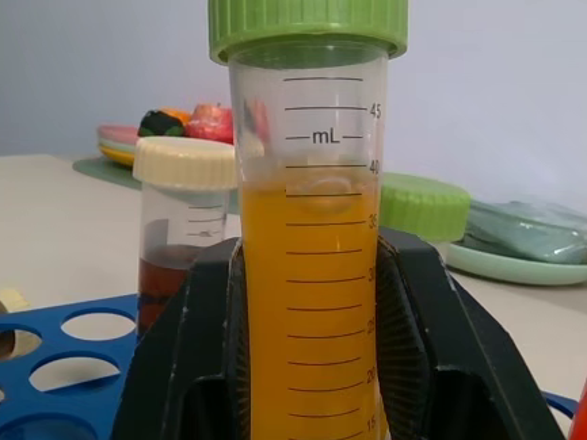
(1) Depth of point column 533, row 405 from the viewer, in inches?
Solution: 2.5
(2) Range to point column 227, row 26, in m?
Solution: 0.083
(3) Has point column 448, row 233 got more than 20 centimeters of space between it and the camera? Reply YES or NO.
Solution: NO
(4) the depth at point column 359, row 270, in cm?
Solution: 9.1
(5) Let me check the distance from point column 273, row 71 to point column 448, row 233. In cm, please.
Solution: 6.7
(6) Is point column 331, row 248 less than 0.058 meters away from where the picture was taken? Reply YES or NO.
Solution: NO
